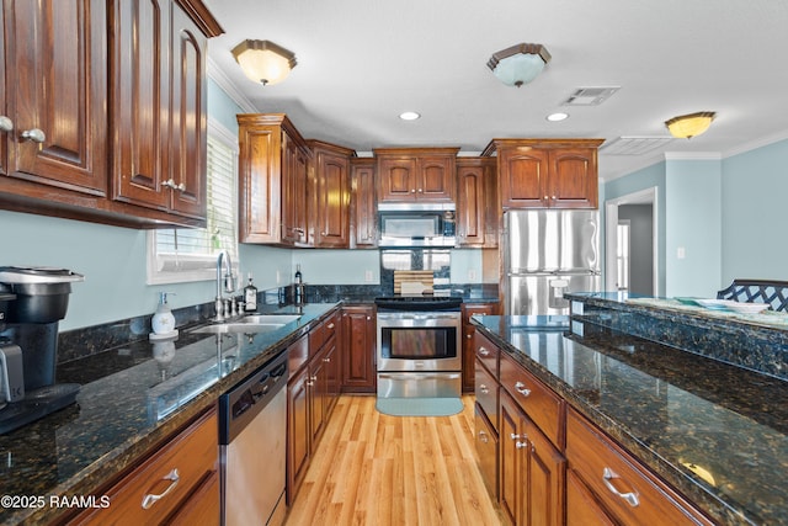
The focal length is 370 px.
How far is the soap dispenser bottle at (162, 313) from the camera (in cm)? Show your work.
Endpoints: (161, 292), (167, 338)
Actual span ≈ 20.0 cm
Apparent span = √((167 − 161)² + (338 − 292)²) = 46 px
Distance from the camera = focal length × actual span / apparent span = 370 × 20.0 / 46 = 160.9 cm
